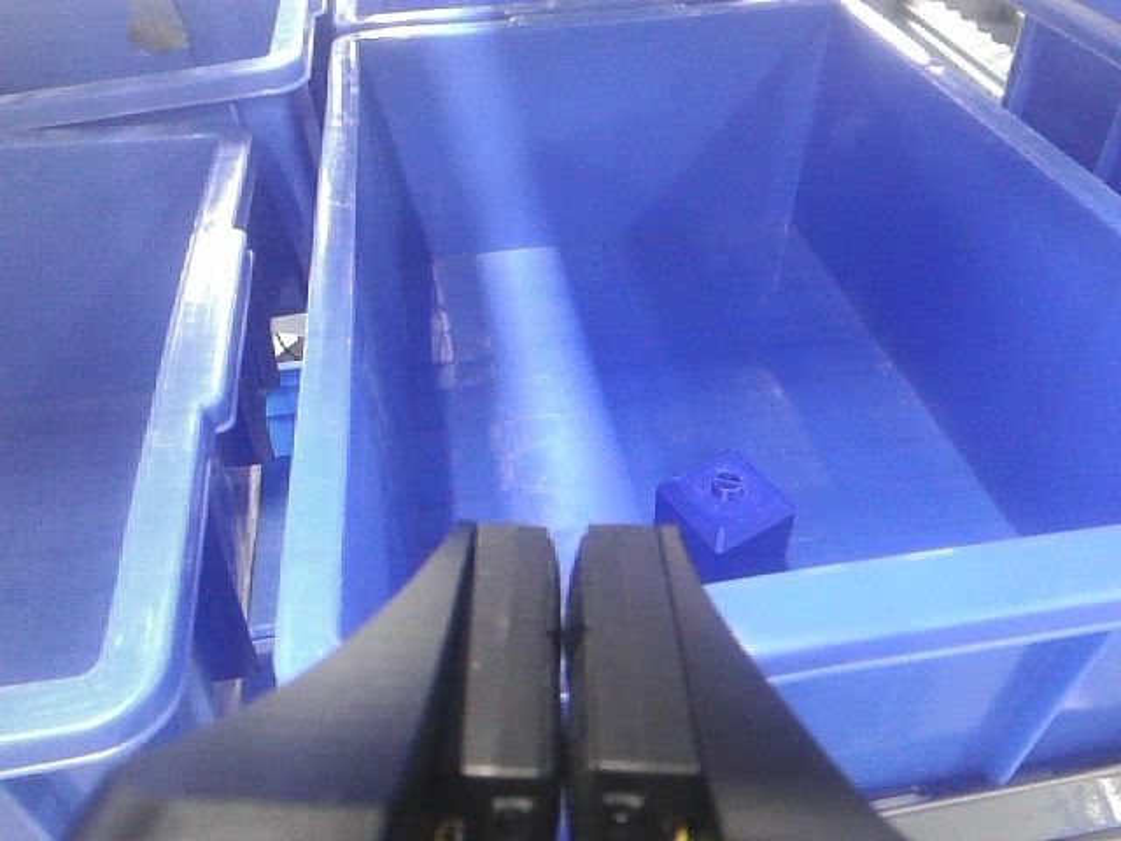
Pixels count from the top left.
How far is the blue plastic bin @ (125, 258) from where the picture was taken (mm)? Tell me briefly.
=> The depth is 503 millimetres.
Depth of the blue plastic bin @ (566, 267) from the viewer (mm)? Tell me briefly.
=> It's about 658 millimetres away.
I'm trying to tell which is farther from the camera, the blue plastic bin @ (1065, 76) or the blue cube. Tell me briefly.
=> My answer is the blue plastic bin.
